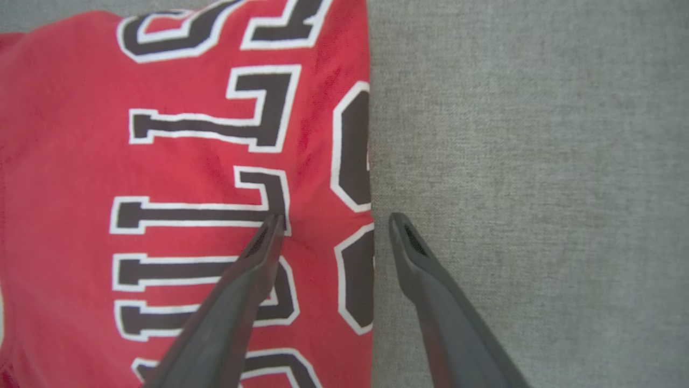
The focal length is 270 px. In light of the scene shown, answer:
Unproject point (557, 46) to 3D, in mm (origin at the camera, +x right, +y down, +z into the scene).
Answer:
(79, -62, 95)

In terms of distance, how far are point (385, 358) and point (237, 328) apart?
70mm

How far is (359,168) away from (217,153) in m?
0.05

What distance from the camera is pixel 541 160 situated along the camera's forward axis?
0.10 meters

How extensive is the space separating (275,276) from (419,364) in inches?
2.81

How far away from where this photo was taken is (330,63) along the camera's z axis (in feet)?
0.30

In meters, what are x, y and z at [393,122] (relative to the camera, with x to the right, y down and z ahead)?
(0.019, -0.036, 0.103)

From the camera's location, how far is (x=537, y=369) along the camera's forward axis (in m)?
0.10

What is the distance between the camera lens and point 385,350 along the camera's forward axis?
11.0 centimetres

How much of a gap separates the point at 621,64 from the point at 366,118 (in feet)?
0.32

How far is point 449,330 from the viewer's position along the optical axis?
65mm

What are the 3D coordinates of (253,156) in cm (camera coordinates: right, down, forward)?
(-3.4, -2.1, 9.8)

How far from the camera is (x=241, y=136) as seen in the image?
0.319ft

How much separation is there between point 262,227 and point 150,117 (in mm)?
61

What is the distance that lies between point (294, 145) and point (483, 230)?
0.08 m

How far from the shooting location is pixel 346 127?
0.303 feet

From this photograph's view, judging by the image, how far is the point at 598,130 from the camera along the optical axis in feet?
0.31

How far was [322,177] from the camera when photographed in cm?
9.5
